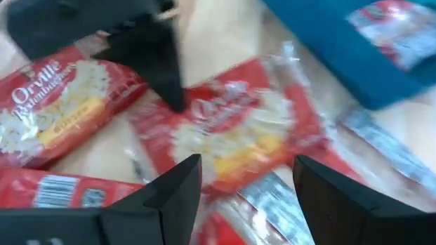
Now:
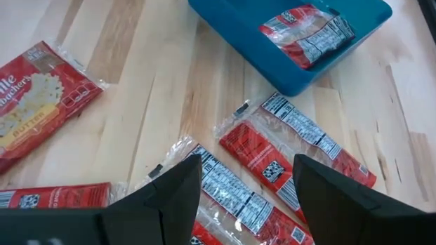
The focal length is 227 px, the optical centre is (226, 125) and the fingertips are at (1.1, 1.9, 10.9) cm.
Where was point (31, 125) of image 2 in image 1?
[74, 120]
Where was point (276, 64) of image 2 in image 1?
[369, 70]
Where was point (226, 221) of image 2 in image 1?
out of view
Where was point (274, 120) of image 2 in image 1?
[358, 141]
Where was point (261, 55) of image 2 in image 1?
[347, 58]
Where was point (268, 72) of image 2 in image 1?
[352, 80]
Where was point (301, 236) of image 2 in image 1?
out of view
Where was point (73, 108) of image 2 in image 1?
[120, 104]
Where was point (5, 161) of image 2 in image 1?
[44, 161]
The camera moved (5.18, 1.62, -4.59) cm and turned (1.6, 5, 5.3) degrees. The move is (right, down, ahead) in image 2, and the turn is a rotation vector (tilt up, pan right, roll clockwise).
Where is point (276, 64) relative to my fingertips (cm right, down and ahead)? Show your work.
Match in image 1: (369, 70)
Lens distortion: small
With the camera's turn undone = (369, 70) rotated by (-1.6, -5, -5.3) degrees = (337, 68)
Shift in x = 337 − 276 = 61 px
Pixels from centre = 337 − 226 = 111 px
Depth = (focal length × move right − pixels from centre × move ahead) ÷ shift = (227 × 5.18 − 111 × (-4.59)) ÷ 61 = (1175.86 − (-509.49)) ÷ 61 = 1685.35 ÷ 61 = 27.6 cm
Right of the camera ≈ 6.2 cm
Down from the camera ≈ -7.6 cm
From the fingertips = (right, down, depth) − fingertips = (6.2, -7.6, 27.6) − (1.1, 1.9, 10.9) = (5.1, -9.5, 16.7) cm
Between the fingers? no
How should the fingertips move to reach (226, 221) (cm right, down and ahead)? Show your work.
Match in image 1: out of view, so can't triangulate
Estimated depth ≈ 22.0 cm
Right of the camera = (x − centre x) × depth ÷ focal length = (226 − 226) × 22.0 ÷ 227 = 0.0 cm
Down from the camera = (y − centre y) × depth ÷ focal length = (221 − 125) × 22.0 ÷ 227 = 9.3 cm
From the fingertips = (right, down, depth) − fingertips = (0.0, 9.3, 22.0) − (1.1, 1.9, 10.9) = (-1.1, 7.4, 11.1) cm
Between the fingers? no
